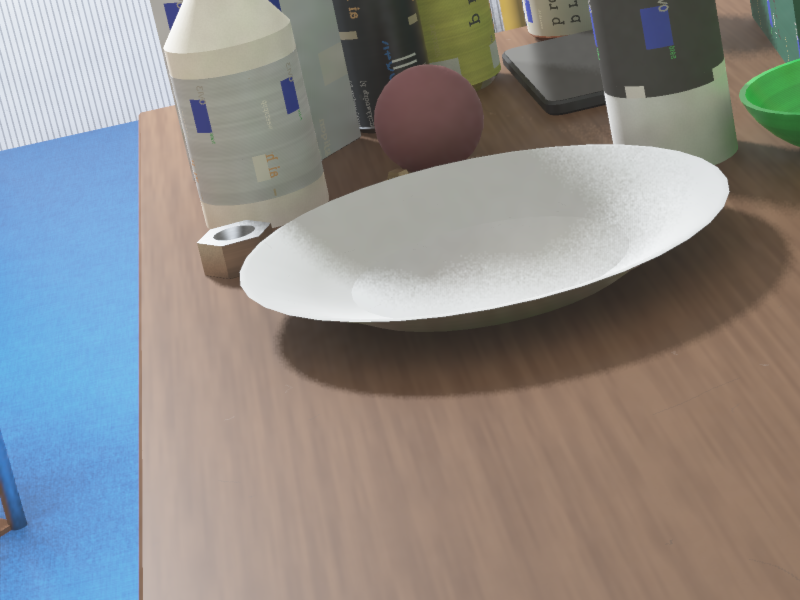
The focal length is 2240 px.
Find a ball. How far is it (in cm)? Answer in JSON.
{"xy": [428, 118], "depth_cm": 112.8}
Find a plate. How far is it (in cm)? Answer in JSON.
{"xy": [485, 237], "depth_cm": 103.4}
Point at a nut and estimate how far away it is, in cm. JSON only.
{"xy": [230, 247], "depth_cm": 106.1}
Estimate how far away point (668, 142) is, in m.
1.073
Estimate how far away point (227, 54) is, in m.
1.100
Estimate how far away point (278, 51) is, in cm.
111.2
